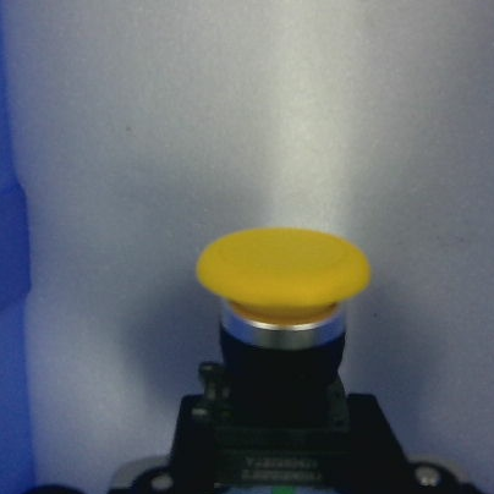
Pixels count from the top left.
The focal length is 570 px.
The yellow button at (280, 273) is at a depth of 132 millimeters.
